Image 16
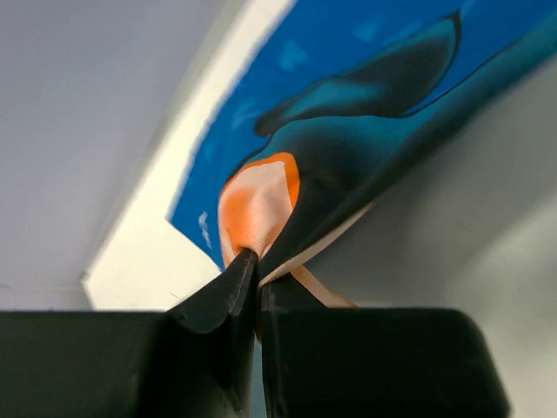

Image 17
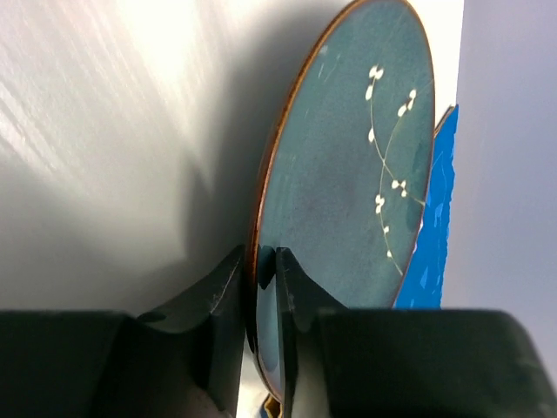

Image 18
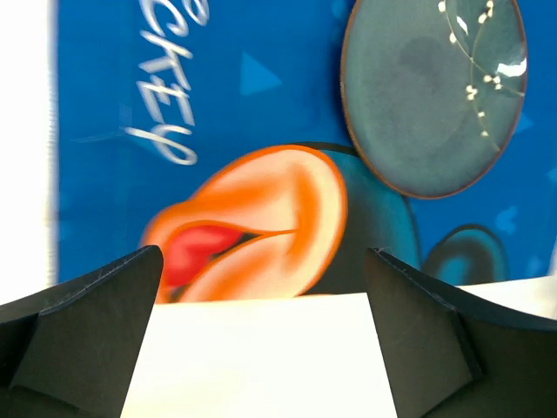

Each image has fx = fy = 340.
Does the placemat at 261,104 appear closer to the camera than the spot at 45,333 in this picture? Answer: No.
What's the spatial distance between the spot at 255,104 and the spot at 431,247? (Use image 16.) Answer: About 10.4 inches.
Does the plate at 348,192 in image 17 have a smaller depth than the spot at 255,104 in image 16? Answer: Yes.
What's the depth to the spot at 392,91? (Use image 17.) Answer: About 7.6 inches.
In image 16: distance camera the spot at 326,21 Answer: About 14.5 inches.
